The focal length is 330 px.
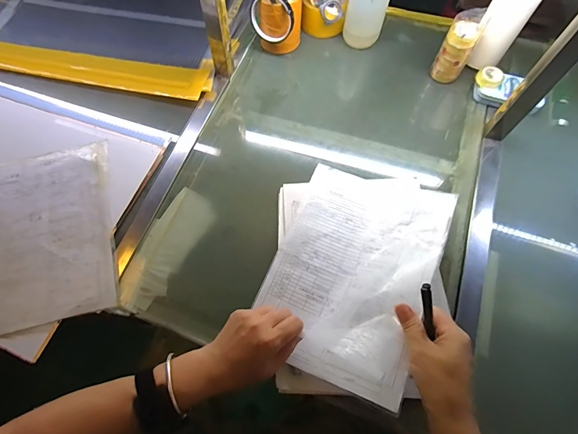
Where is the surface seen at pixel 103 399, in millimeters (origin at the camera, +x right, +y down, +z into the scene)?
(-195, 191, 332)

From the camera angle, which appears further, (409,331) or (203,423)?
(203,423)

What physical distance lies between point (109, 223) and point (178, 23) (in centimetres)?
44.6

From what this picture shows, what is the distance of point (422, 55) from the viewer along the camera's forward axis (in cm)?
68.8

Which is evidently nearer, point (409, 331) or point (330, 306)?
point (409, 331)

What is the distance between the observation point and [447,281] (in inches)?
19.87

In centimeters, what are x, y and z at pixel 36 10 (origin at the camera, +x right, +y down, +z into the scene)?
(-55.1, -45.0, 67.5)

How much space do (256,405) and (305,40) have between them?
70.2 cm

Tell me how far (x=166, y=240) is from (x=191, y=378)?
227 mm

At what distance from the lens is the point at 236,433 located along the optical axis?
1.818 feet

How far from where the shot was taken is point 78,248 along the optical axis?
0.487 metres

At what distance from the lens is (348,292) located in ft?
1.519

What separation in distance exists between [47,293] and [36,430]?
212 mm

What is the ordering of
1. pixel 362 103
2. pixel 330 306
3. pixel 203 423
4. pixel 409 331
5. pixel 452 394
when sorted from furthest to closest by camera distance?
pixel 362 103 → pixel 203 423 → pixel 330 306 → pixel 409 331 → pixel 452 394

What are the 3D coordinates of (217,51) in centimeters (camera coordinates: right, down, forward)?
(-13.1, -30.0, 59.3)

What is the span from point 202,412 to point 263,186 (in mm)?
402

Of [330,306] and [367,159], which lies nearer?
[330,306]

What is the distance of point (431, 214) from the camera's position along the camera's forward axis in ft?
1.622

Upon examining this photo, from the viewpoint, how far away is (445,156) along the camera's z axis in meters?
0.592

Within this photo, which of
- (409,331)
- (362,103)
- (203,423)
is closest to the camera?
(409,331)

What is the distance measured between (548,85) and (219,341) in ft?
1.826

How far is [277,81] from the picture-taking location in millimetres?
656

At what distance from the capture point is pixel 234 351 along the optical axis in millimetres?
368
